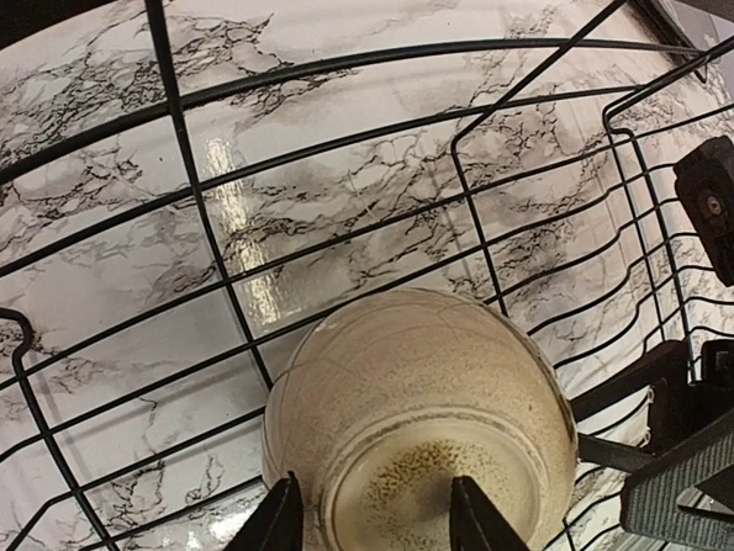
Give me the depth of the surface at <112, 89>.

16.3 cm

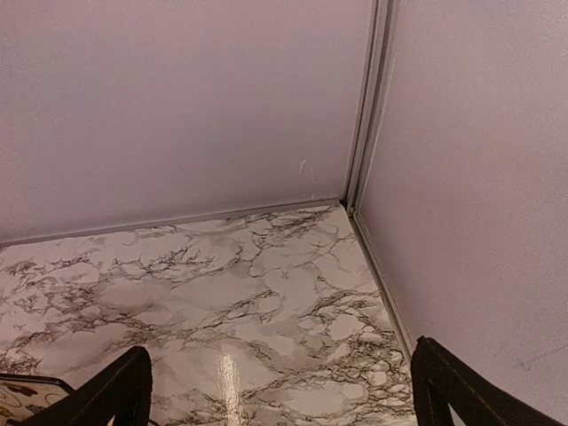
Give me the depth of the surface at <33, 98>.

36.9 cm

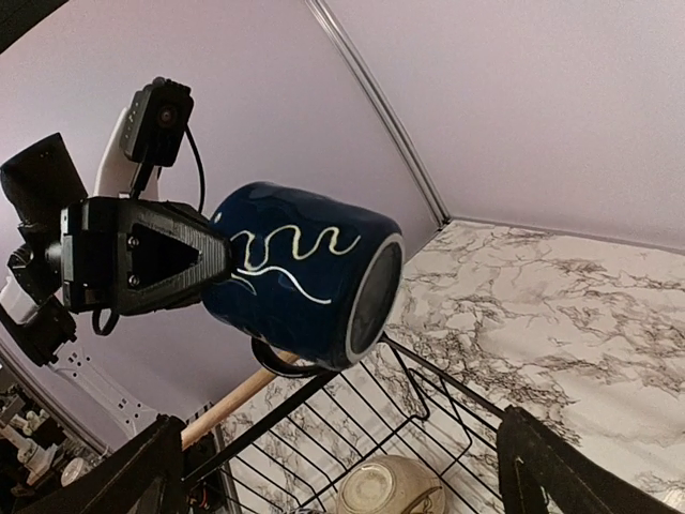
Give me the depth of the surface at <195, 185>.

69.5 cm

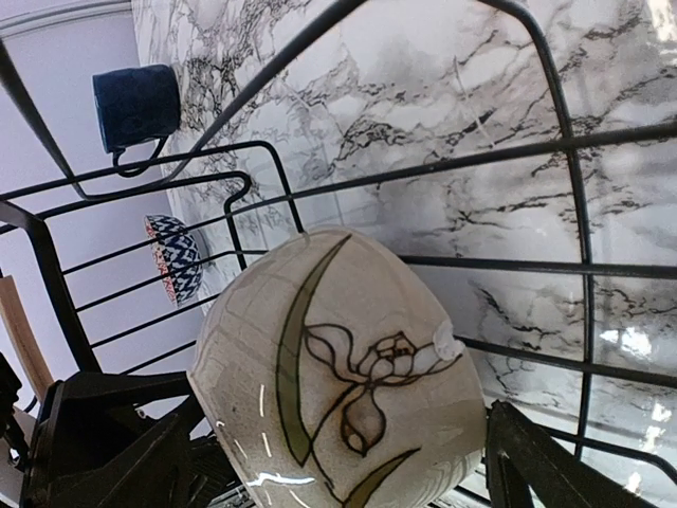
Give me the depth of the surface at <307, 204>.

19.4 cm

